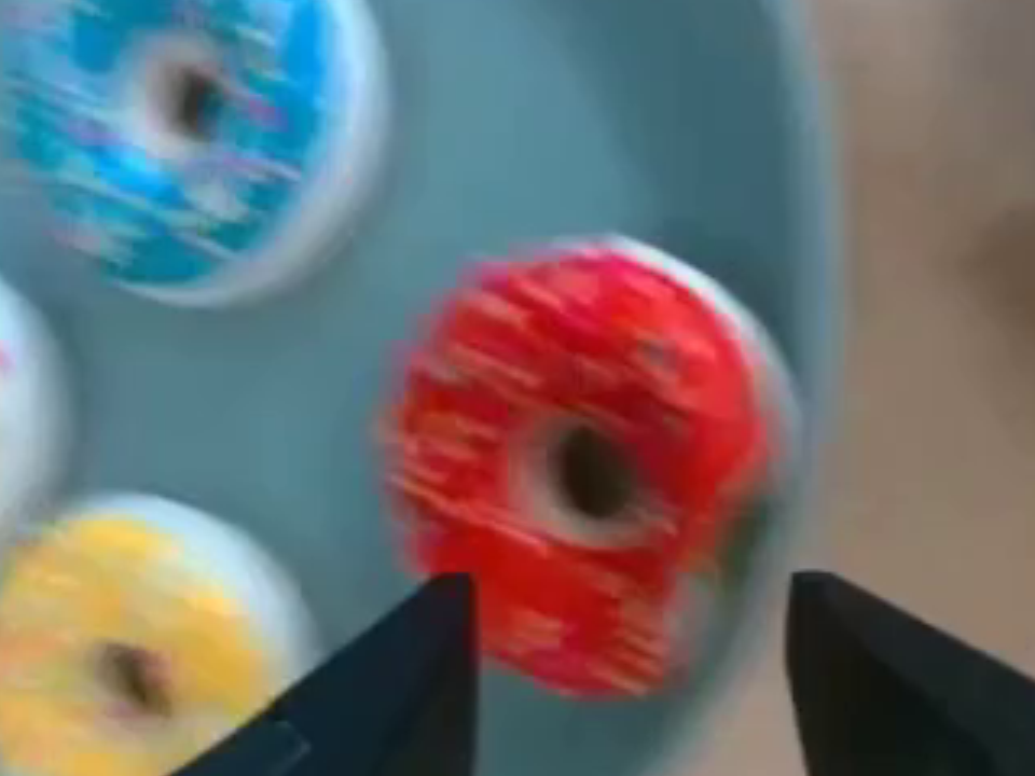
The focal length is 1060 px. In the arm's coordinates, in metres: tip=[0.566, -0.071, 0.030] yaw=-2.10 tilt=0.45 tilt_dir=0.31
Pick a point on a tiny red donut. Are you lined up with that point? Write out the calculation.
Tiny red donut: at (593, 376)
Where the gripper would land: (659, 630)
Offset right in the image: about -0.007 m
Offset up in the image: about 0.026 m
Image right, in the arm's axes = (cos(yaw), sin(yaw)) = (cos(-2.10), sin(-2.10)) = (-0.505, -0.863)
Image up, in the arm's axes = (-sin(yaw), cos(yaw)) = (0.863, -0.505)
Move = offset right * image right + offset up * image up = -0.007 * (-0.505, -0.863) + 0.026 * (0.863, -0.505) = (0.026, -0.007) m
New position = tip + move = (0.566, -0.071) + (0.026, -0.007) = (0.592, -0.078) m
Length of the move = sqrt(0.026^2 + (-0.007)^2) = 0.027 m
Lined up (within 0.02 m)? 0.027 >= 0.02, so no
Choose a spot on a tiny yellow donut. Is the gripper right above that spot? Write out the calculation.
Tiny yellow donut: at (140, 628)
Where the gripper would land: (659, 630)
Offset right in the image: about -0.066 m
Offset up in the image: about -0.005 m
Image right, in the arm's axes = (cos(yaw), sin(yaw)) = (cos(-2.10), sin(-2.10)) = (-0.505, -0.863)
Image up, in the arm's axes = (-sin(yaw), cos(yaw)) = (0.863, -0.505)
Move = offset right * image right + offset up * image up = -0.066 * (-0.505, -0.863) + (-0.005) * (0.863, -0.505) = (0.029, 0.059) m
New position = tip + move = (0.566, -0.071) + (0.029, 0.059) = (0.595, -0.012) m
Length of the move = sqrt(0.029^2 + 0.059^2) = 0.066 m
Lined up (within 0.02 m)? 0.066 >= 0.02, so no
